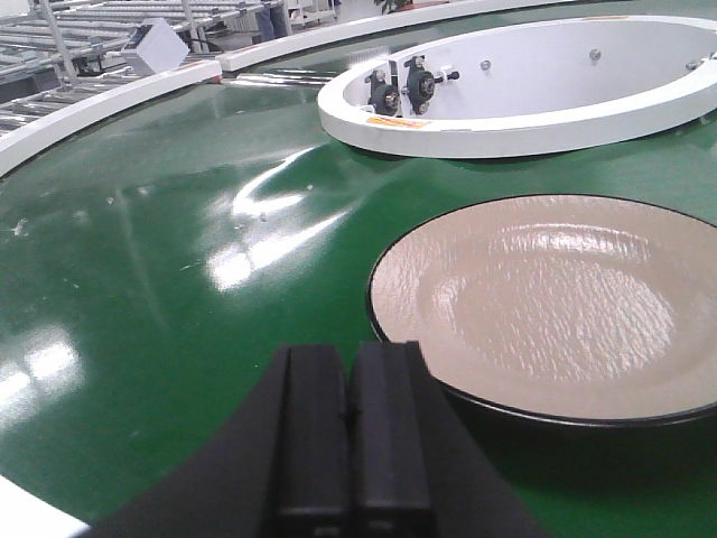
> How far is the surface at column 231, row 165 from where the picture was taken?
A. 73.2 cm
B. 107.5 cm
A
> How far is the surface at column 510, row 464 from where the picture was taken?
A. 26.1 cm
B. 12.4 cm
A
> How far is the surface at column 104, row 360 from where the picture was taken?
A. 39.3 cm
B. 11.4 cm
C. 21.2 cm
A
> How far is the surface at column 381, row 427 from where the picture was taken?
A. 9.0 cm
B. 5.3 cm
A
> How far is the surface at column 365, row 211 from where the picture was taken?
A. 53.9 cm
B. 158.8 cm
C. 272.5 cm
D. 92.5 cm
A
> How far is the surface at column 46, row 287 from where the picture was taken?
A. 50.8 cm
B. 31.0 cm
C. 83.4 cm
A
